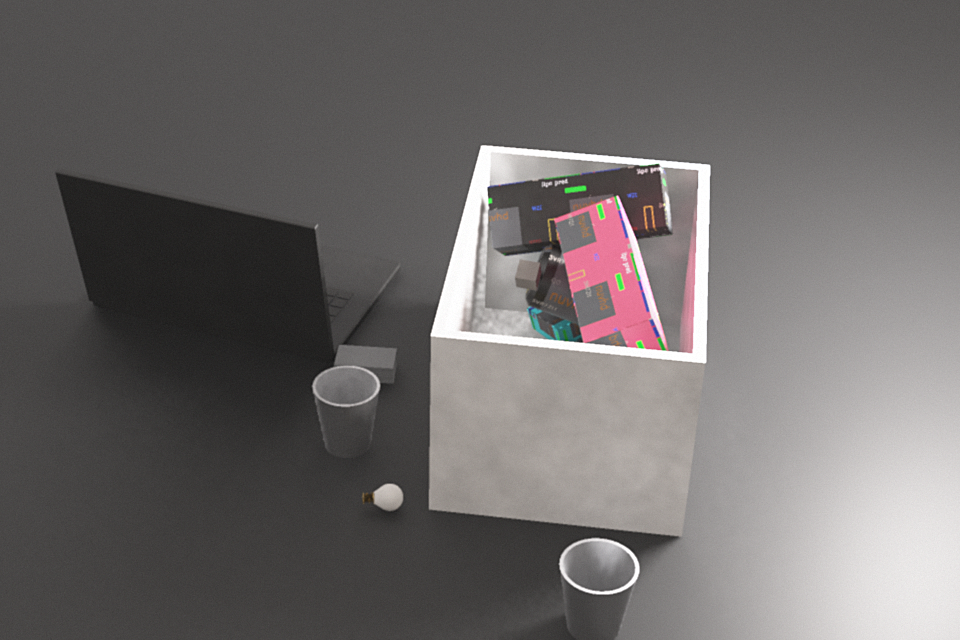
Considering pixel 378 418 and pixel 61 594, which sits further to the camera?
pixel 378 418

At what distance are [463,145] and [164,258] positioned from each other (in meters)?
0.599

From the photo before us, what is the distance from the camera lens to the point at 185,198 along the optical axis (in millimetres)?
1737

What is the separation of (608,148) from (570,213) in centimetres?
62.7

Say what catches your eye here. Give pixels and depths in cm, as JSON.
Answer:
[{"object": "block", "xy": [528, 274], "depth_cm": 168.7}]

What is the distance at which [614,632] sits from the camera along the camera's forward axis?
1484mm

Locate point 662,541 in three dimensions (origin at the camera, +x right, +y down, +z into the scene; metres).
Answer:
(0.185, 0.224, 1.605)

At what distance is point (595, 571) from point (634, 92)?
1.099m

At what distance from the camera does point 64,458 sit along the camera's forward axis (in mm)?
1686

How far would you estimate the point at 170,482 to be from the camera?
1659mm

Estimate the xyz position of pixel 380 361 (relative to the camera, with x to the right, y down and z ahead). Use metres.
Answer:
(-0.113, 0.047, 1.807)

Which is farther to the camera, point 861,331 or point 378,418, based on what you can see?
point 861,331

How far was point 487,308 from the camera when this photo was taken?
1.933m

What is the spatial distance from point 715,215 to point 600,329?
65.1 centimetres

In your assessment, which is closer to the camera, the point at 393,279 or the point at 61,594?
the point at 61,594

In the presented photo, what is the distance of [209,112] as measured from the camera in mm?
2336

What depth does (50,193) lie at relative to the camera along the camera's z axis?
213.3 cm

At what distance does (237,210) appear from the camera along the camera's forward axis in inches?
67.71
